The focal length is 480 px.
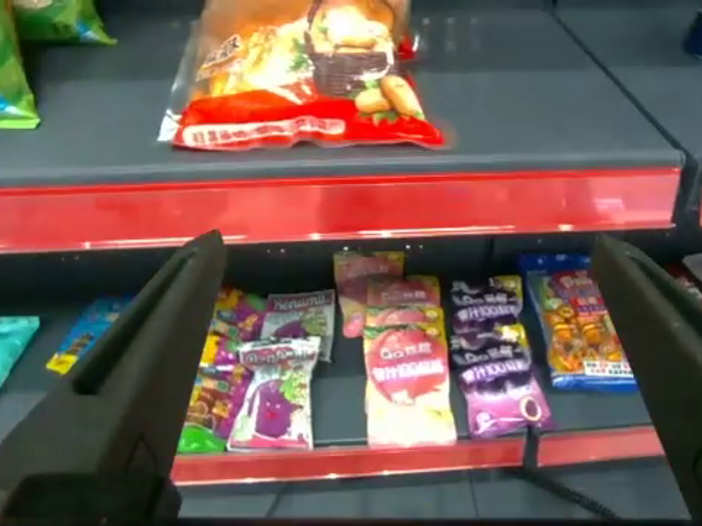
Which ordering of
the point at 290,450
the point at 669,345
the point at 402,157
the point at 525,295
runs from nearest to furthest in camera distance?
1. the point at 669,345
2. the point at 402,157
3. the point at 290,450
4. the point at 525,295

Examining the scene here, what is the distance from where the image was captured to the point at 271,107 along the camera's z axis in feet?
1.03

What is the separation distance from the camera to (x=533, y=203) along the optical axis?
0.997ft

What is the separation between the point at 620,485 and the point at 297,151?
0.98 metres

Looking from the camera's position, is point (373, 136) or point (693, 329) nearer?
point (693, 329)

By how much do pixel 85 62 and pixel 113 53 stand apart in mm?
25

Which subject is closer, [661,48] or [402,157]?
[402,157]

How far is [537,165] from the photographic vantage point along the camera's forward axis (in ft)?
0.99

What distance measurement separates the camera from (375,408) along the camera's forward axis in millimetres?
618

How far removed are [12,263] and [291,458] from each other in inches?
21.19

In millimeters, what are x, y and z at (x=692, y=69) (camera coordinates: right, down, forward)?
(293, -166, 400)

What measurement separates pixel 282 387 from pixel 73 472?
576 millimetres

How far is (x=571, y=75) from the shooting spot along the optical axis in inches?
15.60

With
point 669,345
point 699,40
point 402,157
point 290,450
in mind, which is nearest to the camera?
point 669,345

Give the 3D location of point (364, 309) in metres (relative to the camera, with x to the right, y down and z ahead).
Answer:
(0.021, 0.070, 0.725)

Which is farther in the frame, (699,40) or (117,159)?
(699,40)

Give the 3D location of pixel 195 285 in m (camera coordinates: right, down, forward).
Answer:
(-0.035, 0.005, 0.111)

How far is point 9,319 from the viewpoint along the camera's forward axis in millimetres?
738

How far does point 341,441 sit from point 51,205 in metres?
0.43

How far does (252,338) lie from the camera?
2.293ft

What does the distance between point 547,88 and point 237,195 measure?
25.9 centimetres

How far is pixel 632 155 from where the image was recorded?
304 millimetres

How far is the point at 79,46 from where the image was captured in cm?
46.2
